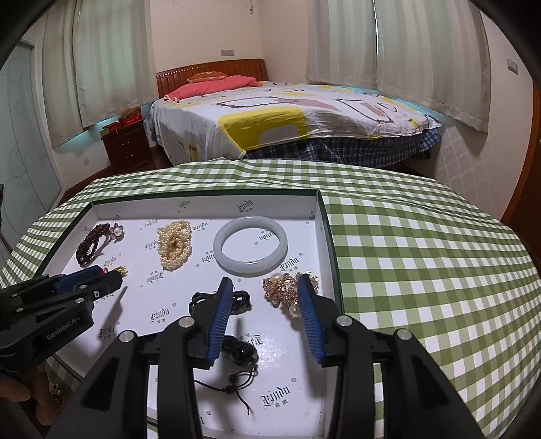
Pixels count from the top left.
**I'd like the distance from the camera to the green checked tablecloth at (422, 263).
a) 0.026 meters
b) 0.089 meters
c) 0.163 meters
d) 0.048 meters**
c

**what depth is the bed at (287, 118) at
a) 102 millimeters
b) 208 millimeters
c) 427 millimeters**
c

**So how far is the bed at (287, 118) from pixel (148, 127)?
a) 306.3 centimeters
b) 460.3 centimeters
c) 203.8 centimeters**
c

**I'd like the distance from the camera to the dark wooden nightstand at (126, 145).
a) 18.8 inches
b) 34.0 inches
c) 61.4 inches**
c

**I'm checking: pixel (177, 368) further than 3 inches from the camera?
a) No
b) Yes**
a

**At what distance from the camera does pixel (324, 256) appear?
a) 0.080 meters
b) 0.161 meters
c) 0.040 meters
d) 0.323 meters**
b

